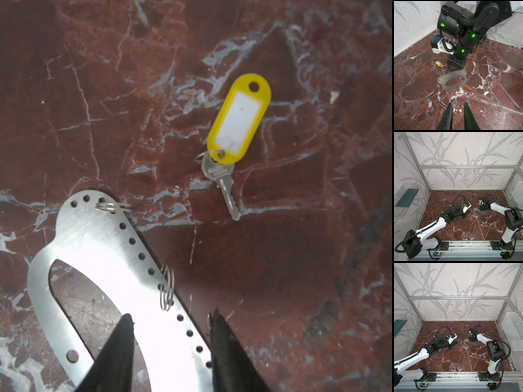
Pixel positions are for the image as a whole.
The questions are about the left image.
(1) would 10 centimetres of forward travel leave the gripper short of the yellow tag at pixel (238, 116)
Solution: no
(2) How far is it from the fingertips to the silver key at pixel (227, 190) in cm? Round it. Write numbers in words.
Solution: seven centimetres
(3) In this picture, the yellow tag at pixel (238, 116) is left of the gripper or right?
Solution: right
